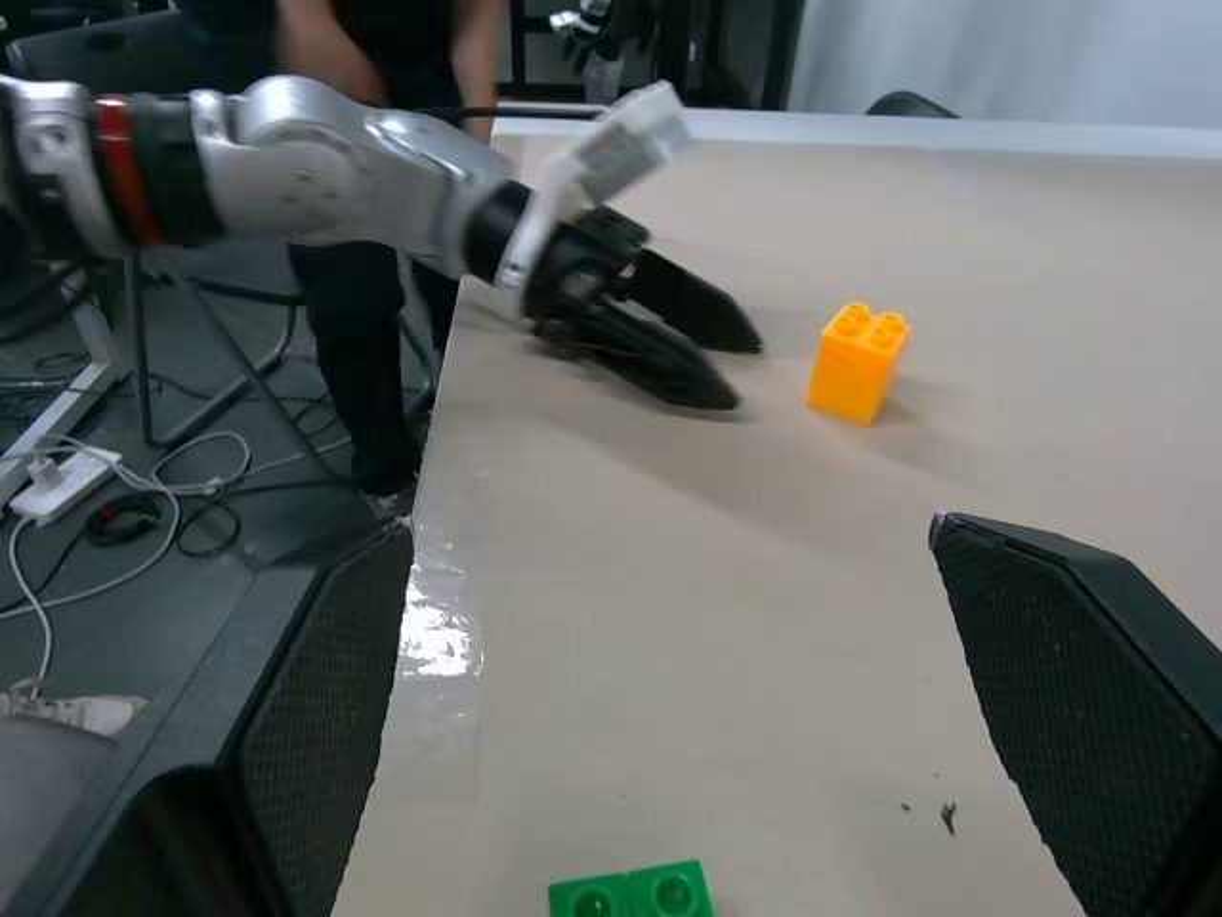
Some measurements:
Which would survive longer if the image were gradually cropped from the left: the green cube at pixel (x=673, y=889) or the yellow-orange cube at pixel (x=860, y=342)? The yellow-orange cube
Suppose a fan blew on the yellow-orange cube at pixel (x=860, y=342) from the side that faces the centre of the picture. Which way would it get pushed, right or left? Right
